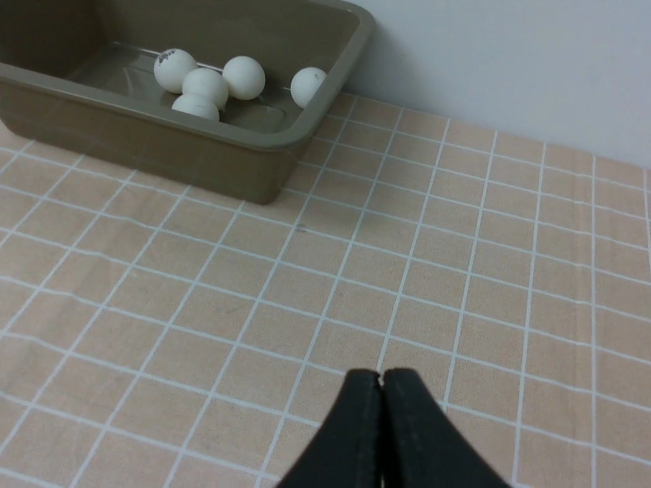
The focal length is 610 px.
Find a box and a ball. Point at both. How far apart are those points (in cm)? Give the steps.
Box: pixel (53, 56), depth ≈ 56.5 cm
Ball: pixel (243, 75), depth ≈ 56.7 cm
Difference in the image plane ≈ 17.3 cm
Depth difference = 56.7 - 56.5 = 0.2 cm
Total distance = √(difference in the image plane² + depth difference²) = √(17.3² + 0.2²) = 17.3 cm
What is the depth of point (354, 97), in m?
0.620
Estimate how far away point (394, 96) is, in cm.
62.0
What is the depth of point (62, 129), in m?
0.493
